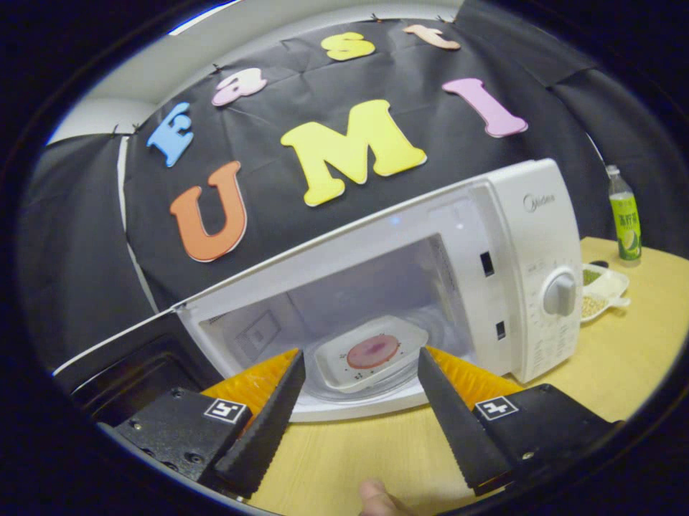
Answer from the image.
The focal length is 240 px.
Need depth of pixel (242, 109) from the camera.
58.4 centimeters
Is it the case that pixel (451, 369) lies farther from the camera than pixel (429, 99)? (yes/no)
no
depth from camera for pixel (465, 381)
8.9 centimeters
